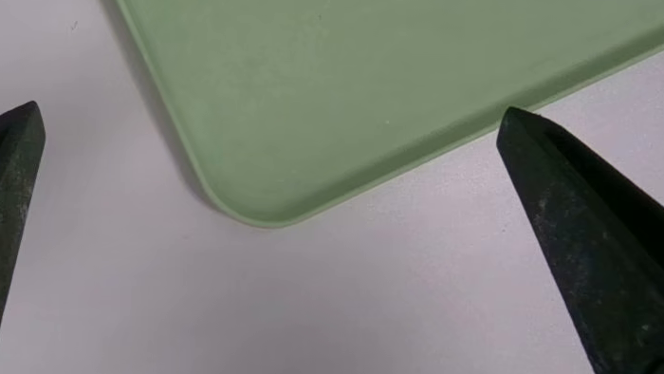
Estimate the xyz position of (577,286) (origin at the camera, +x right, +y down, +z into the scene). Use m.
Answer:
(0.038, 0.016, 0.108)

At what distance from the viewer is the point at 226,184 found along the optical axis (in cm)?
27.3

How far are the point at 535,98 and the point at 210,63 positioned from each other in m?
0.152

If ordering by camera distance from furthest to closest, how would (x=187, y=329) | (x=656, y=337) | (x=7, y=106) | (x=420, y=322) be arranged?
(x=420, y=322)
(x=187, y=329)
(x=7, y=106)
(x=656, y=337)

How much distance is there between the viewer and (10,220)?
9.7cm

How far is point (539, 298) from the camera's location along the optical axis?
0.318m

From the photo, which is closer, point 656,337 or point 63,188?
point 656,337

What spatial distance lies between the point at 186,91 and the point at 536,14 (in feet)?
0.543

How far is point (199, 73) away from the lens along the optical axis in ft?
0.864

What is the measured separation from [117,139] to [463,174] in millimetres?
161

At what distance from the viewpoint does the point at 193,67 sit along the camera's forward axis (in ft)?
0.861

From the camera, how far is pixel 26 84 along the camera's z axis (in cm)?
24.7

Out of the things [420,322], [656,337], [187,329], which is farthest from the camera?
[420,322]

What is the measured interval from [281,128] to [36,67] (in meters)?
0.112

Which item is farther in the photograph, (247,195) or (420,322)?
(420,322)

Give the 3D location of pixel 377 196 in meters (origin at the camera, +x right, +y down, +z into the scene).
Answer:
(0.019, 0.004, 0.292)

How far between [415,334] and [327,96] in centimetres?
12.0

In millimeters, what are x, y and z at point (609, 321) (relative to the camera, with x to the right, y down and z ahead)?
(40, 19, 100)

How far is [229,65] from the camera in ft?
0.873

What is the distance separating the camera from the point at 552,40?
30.1 centimetres

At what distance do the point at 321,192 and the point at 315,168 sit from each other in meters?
0.011

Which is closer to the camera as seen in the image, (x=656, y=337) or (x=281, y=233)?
(x=656, y=337)

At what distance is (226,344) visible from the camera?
284mm
